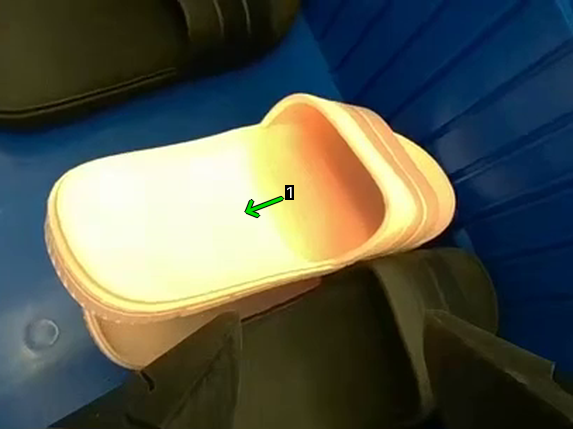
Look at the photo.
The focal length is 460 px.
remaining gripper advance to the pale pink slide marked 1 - 12.5 cm
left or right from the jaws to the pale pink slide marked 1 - left
